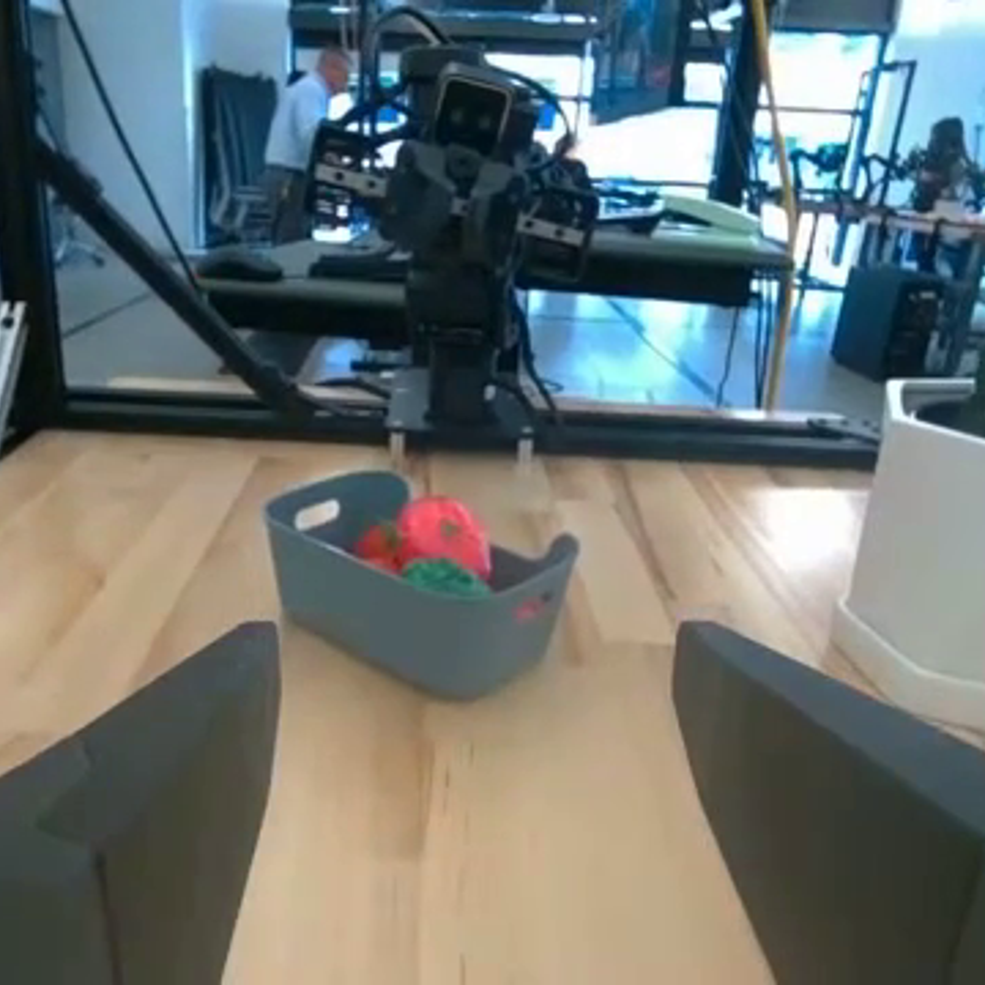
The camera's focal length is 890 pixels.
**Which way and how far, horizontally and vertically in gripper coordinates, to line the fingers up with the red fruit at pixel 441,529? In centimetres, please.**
right 0.7 cm / down 11.7 cm

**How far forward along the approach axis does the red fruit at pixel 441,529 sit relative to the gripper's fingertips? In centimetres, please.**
32.0 cm

